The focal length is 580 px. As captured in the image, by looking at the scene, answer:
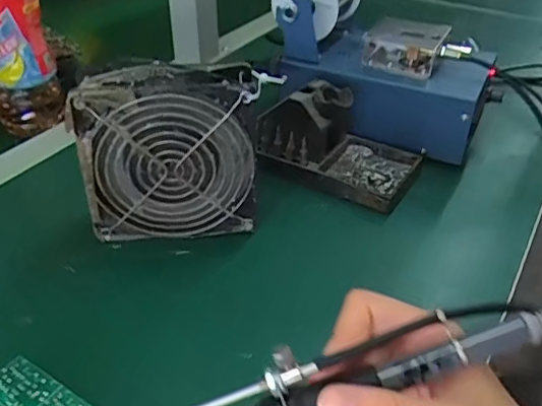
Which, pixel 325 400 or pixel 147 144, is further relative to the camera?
pixel 147 144

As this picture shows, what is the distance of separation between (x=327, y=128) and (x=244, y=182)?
10.7 centimetres

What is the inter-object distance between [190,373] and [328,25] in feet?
1.092

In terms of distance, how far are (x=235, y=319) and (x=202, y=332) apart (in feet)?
0.085

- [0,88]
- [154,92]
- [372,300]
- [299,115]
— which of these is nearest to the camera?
[372,300]

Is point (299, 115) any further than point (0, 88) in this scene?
No

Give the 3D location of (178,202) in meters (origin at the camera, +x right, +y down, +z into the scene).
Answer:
(-0.066, 0.000, 0.414)

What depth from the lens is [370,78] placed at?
511 millimetres

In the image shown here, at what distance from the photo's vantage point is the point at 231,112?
0.380 m

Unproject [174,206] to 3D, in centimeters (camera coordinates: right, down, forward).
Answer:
(-6.9, 0.3, 41.5)

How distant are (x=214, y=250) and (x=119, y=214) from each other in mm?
73

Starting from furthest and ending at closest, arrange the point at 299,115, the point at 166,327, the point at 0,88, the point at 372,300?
the point at 0,88 → the point at 299,115 → the point at 166,327 → the point at 372,300

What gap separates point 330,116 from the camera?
1.580ft

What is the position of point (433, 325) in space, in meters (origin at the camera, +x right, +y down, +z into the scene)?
(0.068, 0.051, 0.242)

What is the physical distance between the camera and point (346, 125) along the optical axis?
527 millimetres

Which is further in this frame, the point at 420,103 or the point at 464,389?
the point at 420,103

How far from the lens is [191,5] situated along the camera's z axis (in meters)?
0.660

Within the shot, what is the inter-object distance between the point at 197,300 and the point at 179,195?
0.255ft

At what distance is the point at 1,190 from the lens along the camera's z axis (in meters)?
0.445

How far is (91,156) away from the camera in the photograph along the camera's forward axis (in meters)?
0.383

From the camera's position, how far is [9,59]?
0.524 m

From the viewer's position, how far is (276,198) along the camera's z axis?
463mm

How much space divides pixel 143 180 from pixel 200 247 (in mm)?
66
